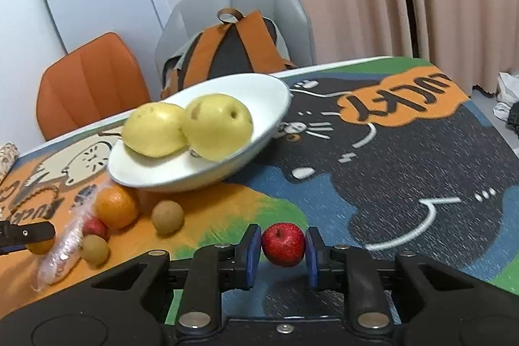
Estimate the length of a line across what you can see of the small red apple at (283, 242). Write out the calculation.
Real size ≈ 1.9 cm
Edges: (283, 222), (283, 267)
Apparent size = 267 - 222 = 45 px
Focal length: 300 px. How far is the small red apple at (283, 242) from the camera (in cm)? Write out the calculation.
Distance from the camera = focal length × real size / apparent size = 300 × 1.9 / 45 = 12.7 cm
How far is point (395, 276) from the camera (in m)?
0.09
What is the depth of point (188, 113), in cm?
25.9
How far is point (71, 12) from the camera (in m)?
0.90
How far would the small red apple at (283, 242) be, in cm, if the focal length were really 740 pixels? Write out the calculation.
Distance from the camera = focal length × real size / apparent size = 740 × 1.9 / 45 = 31.2 cm
